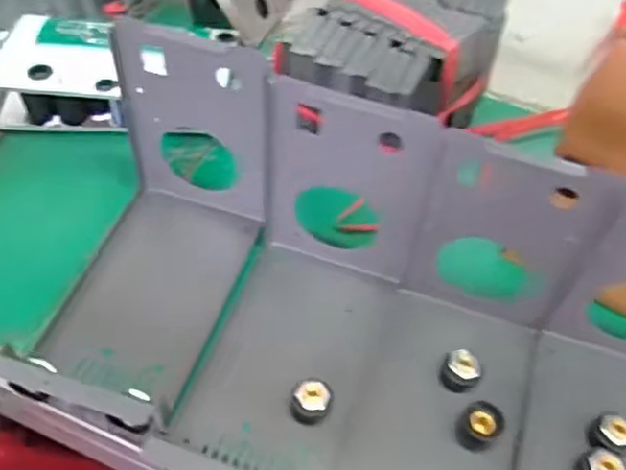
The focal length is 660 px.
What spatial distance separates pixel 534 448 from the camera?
0.58m

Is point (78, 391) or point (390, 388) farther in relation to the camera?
point (390, 388)

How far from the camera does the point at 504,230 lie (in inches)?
23.42

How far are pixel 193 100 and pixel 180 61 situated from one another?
0.04 metres

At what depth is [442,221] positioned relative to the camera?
60.5cm

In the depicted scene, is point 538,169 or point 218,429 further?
point 218,429

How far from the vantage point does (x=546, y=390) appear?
2.027 ft

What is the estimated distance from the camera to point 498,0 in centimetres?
77.3

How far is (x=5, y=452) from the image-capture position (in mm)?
846

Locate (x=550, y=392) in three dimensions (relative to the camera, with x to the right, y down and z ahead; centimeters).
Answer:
(22.7, 15.1, 61.7)

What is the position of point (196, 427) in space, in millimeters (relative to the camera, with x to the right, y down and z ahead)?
(-106, 175, 587)

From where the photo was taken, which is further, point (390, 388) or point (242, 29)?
point (242, 29)

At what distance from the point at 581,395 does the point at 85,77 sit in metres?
0.63

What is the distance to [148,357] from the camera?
0.75 metres

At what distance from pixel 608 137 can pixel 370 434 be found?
1.352 feet

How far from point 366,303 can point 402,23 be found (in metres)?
0.31

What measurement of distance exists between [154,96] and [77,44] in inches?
9.83

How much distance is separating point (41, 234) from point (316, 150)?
1.124 ft

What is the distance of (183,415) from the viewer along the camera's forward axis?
23.29 inches

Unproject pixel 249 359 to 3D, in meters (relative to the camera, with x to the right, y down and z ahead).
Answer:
(-0.062, 0.122, 0.636)

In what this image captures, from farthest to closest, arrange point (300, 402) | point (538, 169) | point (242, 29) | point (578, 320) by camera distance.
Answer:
point (242, 29), point (578, 320), point (300, 402), point (538, 169)

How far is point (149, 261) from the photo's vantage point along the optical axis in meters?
0.76

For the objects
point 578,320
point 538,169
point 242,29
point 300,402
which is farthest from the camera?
point 242,29
